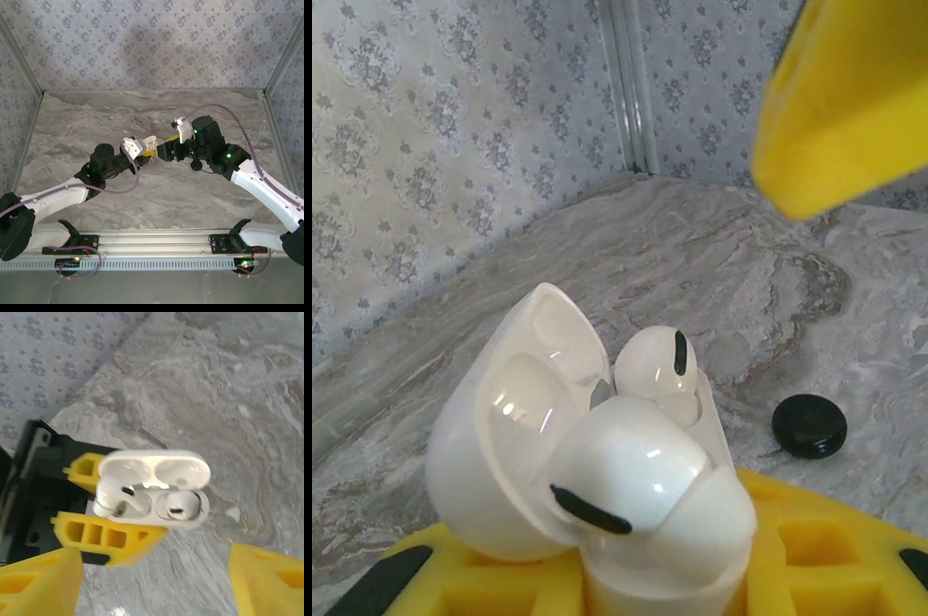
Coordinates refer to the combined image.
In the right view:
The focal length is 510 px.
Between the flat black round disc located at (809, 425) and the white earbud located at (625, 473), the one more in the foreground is the white earbud.
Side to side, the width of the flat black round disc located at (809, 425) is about 0.048 metres.
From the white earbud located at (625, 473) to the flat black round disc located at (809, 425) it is 0.311 metres.
